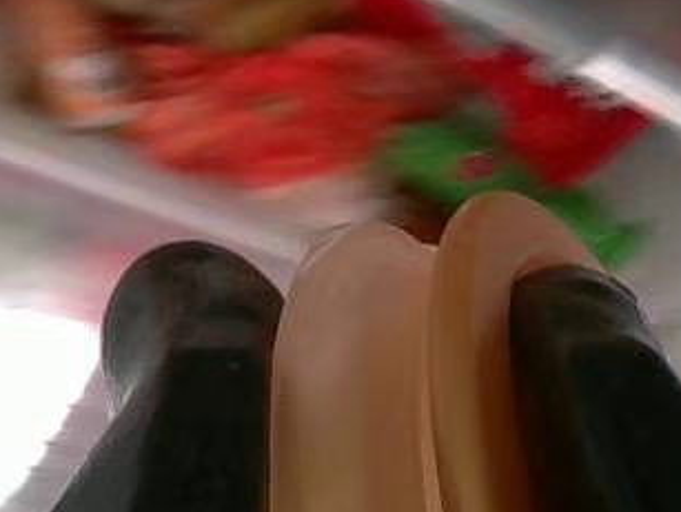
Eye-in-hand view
Prompt: How far back from the lens is the surface at <131, 315>?
Response: 9.4cm

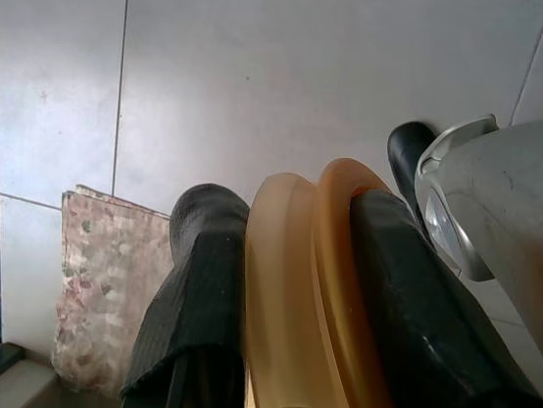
Prompt: How far back from the lens is the surface at <289, 148>?
Response: 61.1cm

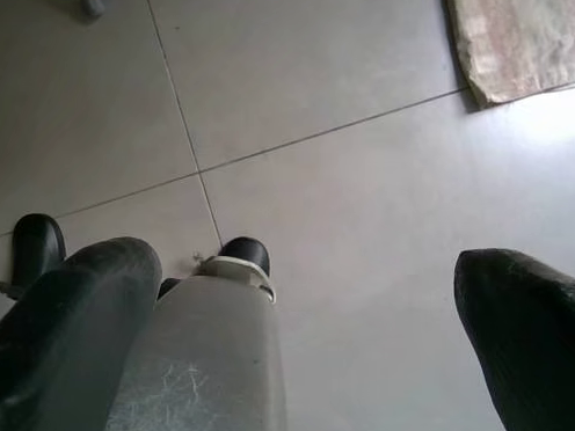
Prompt: How far back from the lens is the surface at <303, 188>?
Response: 62.4cm

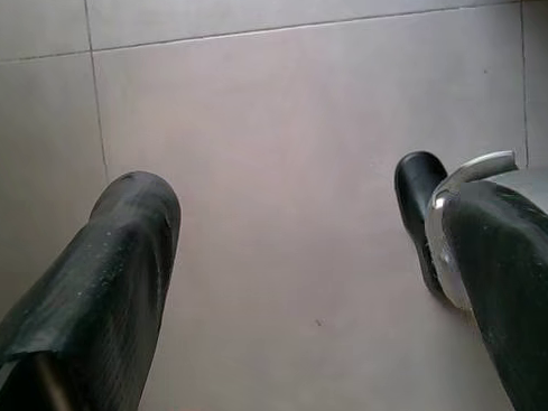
Prompt: How far back from the lens is the surface at <277, 343>?
Response: 64.1cm

